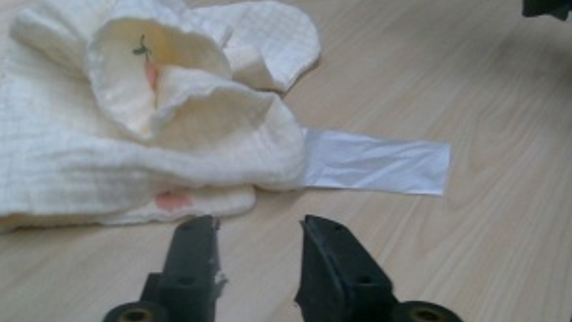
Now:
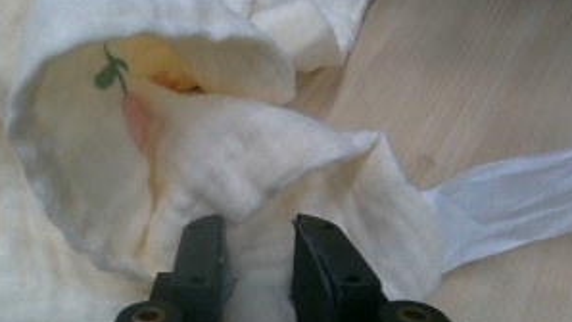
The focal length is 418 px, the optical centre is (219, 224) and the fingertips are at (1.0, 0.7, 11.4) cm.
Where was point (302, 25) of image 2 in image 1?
[246, 54]
